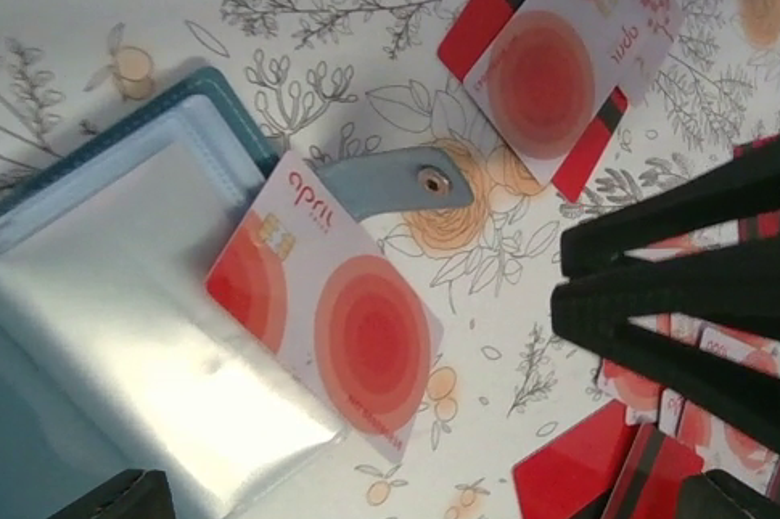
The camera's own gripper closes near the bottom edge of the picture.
**Is the red card at (x=565, y=474) beyond where the jaws end up after a 11 cm advance along their pointing direction? (Y/N)**
Y.

**On which side, left or right, of the fingers is the red card at (x=565, y=474)?**
right

